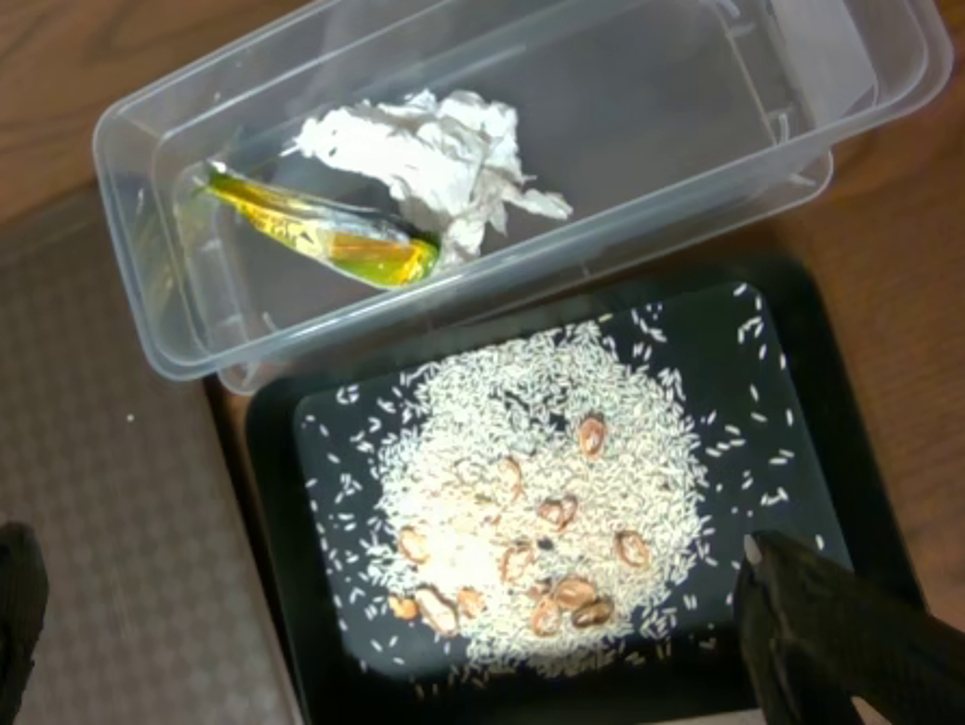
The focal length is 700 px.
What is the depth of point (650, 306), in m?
0.345
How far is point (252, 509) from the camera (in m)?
0.391
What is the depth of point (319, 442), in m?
0.384
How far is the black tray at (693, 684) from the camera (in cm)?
33.6
